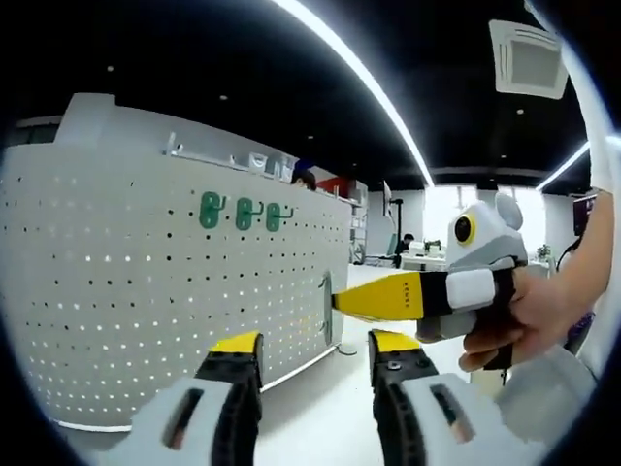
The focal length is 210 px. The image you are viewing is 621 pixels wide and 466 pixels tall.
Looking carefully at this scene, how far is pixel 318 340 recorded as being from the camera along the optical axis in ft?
1.382

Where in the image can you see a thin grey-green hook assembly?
(326, 306)

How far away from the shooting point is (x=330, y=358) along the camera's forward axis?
1.415 ft

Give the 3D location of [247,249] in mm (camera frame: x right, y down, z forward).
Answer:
(-92, 16, 275)

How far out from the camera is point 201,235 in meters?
0.220

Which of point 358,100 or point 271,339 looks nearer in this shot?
point 271,339

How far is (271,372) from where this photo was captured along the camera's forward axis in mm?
311

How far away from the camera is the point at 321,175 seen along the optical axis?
4.513m

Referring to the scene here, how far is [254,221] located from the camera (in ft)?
0.926

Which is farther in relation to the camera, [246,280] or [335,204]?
[335,204]

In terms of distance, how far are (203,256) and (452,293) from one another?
0.249m

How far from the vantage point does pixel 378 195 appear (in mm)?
5425

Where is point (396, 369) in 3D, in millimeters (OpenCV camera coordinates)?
(34, 55, 67)

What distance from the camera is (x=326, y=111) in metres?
2.521

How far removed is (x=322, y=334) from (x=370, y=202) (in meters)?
5.441

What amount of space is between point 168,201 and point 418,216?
5.795 metres

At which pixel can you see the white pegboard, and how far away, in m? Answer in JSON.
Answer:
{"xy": [146, 291], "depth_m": 0.164}

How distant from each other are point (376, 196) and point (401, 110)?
3196 millimetres

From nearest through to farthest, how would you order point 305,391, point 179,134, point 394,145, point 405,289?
point 405,289 → point 305,391 → point 179,134 → point 394,145
